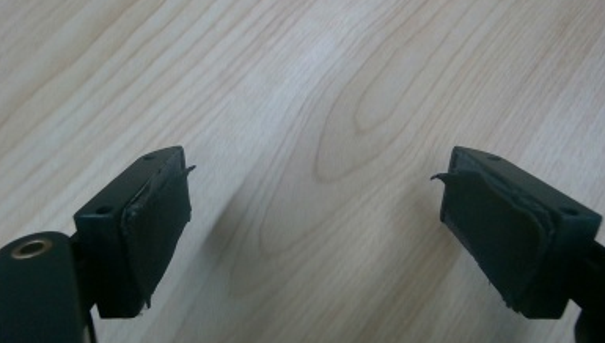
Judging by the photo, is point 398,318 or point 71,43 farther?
point 71,43

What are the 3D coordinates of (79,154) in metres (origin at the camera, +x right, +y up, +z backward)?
(-0.083, 0.006, -0.123)

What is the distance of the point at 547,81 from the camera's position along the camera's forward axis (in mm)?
121

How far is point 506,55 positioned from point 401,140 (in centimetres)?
5.1

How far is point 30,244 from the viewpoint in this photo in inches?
2.49

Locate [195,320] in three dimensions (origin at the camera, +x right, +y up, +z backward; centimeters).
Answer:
(-3.3, -4.6, -10.3)

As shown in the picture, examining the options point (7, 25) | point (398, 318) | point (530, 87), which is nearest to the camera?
point (398, 318)

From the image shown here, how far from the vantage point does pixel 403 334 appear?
3.91 inches

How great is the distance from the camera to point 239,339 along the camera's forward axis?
101 mm

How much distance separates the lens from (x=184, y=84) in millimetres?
129

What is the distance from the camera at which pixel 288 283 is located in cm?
10.5

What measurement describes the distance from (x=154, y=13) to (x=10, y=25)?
2.61 inches

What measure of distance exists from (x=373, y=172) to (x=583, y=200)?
0.213 ft

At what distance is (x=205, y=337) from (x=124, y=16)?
5.16 inches

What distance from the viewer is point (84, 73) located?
13.4cm

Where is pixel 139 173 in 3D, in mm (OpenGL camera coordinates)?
(-38, -1, -79)

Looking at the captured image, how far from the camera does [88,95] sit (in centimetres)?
13.1

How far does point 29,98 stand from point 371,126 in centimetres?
13.5

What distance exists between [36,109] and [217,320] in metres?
0.11

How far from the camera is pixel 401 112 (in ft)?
0.39

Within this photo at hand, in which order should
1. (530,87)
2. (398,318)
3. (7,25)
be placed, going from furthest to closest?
(7,25)
(530,87)
(398,318)

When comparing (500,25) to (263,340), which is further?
(500,25)

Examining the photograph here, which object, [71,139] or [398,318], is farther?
[71,139]
